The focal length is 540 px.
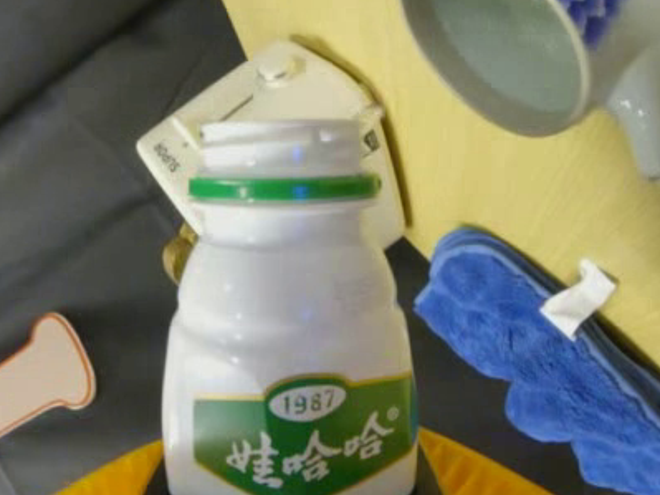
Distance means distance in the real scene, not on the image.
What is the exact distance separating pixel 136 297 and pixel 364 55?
0.438 meters

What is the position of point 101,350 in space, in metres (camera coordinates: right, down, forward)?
(-0.275, 0.146, 0.592)

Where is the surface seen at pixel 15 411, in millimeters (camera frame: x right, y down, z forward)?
(-397, 249, 566)

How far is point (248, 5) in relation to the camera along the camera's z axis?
1.411 feet

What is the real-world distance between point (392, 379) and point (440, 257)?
1.132 feet

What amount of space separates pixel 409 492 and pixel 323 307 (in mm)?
60

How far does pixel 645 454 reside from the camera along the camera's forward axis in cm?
37.5

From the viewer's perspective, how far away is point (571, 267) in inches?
13.41

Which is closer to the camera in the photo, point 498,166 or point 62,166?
point 498,166

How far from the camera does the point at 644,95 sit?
0.114 m

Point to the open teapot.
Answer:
(545, 9)

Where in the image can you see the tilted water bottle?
(291, 406)

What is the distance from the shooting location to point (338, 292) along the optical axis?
0.103 meters

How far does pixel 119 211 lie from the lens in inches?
26.63

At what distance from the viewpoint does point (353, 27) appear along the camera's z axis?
32.5 cm

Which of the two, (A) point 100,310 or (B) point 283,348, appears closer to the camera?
(B) point 283,348

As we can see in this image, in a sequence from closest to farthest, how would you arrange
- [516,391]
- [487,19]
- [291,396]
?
1. [291,396]
2. [487,19]
3. [516,391]

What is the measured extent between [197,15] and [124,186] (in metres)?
0.282

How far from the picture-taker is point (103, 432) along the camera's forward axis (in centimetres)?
54.2
